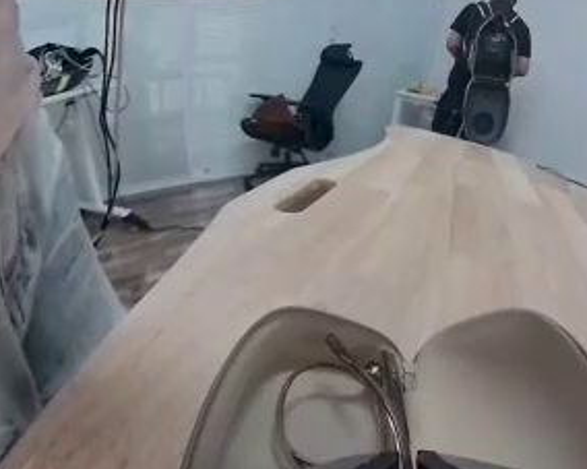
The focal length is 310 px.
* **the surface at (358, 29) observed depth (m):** 2.48
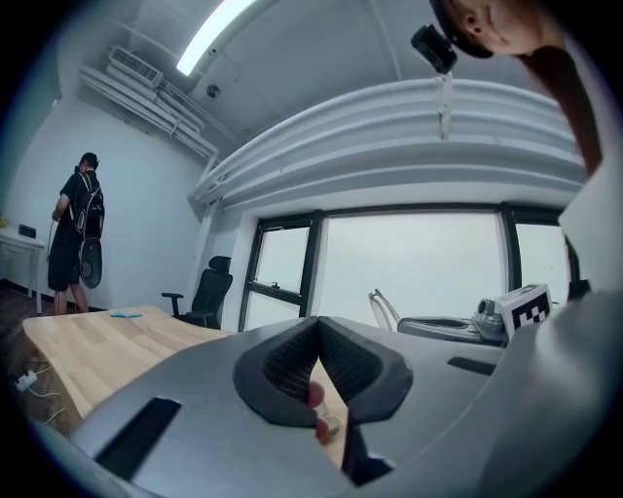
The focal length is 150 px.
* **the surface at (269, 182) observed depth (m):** 1.47
